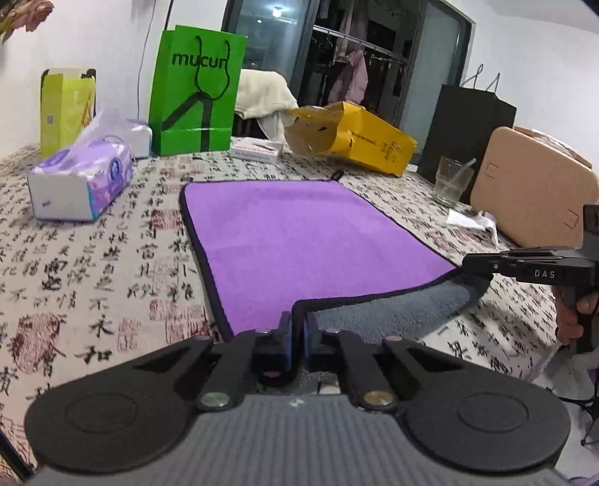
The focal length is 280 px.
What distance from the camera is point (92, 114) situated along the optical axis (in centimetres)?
47.7

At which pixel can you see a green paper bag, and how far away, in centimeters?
[196,89], 45.9 centimeters

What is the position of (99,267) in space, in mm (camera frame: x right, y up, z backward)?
(-171, -16, -196)

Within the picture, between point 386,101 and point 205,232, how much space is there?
402.3cm

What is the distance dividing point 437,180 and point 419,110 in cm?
226.3

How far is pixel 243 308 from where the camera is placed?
0.20m

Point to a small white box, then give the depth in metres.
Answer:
(257, 149), 0.543 metres

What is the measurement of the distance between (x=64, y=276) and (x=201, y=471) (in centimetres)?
22.8

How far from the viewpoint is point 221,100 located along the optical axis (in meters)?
0.51

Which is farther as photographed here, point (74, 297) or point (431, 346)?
point (431, 346)

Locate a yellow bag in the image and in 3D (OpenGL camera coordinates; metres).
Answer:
[355, 138], at (0.115, 0.222, -0.523)

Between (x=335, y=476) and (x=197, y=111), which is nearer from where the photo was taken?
(x=335, y=476)

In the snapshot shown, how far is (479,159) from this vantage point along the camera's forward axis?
1.808ft

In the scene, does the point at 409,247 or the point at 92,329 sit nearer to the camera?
the point at 92,329

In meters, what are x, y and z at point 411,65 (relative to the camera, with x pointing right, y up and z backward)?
(1.036, 1.680, -1.992)

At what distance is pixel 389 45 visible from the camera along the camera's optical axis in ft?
9.82

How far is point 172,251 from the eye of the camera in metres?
0.24

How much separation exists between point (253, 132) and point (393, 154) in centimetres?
100.6

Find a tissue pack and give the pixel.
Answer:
(81, 179)

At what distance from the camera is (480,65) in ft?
6.61

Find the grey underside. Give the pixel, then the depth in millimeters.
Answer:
(392, 310), 188 millimeters

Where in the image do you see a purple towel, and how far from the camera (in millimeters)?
[299,239], 297 millimeters

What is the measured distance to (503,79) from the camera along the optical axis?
6.772 feet
